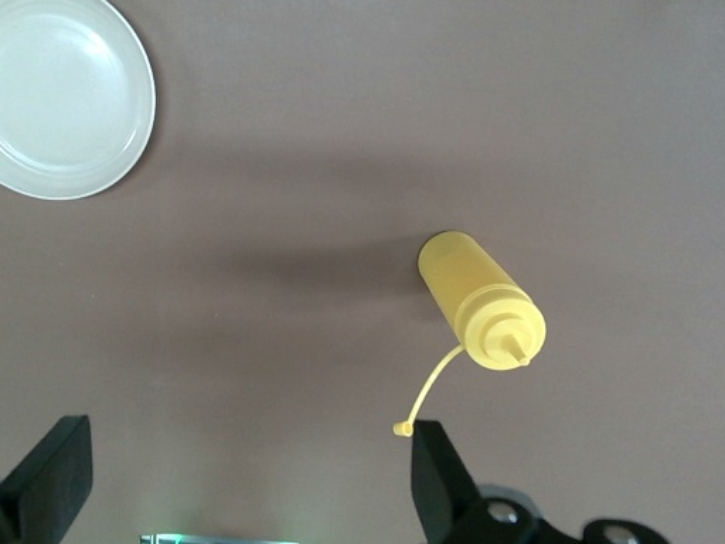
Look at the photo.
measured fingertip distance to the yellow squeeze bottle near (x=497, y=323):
286 millimetres
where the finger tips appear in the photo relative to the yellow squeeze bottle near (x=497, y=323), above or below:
below
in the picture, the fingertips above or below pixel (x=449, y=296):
below
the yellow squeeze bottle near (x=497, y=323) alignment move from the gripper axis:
163 millimetres to the right, then 34 millimetres down
